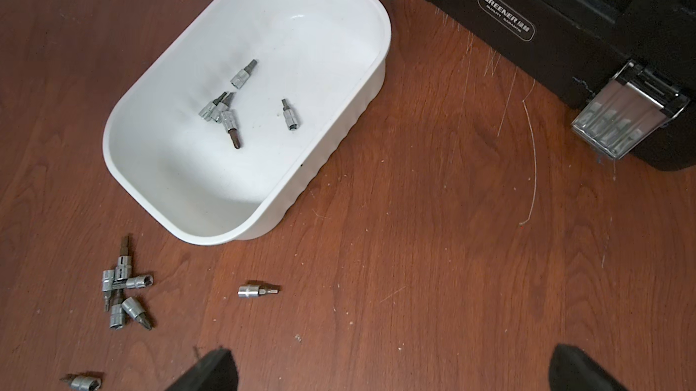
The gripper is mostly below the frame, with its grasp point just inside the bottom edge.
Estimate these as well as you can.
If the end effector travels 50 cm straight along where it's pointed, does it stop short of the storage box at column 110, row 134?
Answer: Nope
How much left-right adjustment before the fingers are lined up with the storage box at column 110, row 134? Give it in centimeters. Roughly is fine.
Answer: Left: 24 cm
